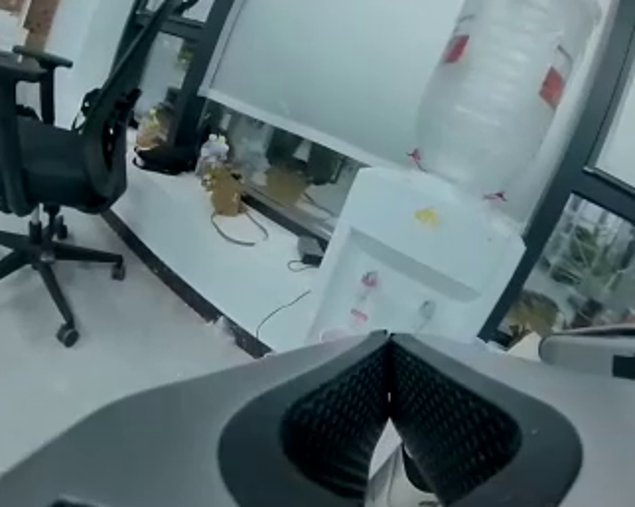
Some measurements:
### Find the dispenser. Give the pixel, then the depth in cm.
[413, 257], 46.8 cm

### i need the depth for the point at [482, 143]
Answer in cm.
41.4 cm.

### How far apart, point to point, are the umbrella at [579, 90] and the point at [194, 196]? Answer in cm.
No umbrella in view, so I can't say.

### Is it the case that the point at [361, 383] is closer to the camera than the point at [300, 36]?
Yes

